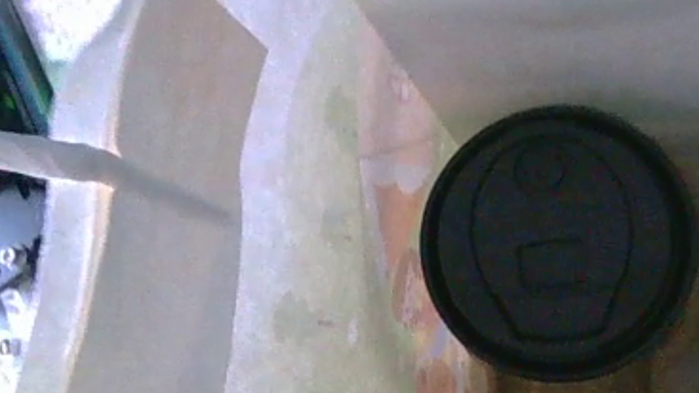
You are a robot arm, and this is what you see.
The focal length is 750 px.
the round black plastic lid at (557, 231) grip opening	83 mm
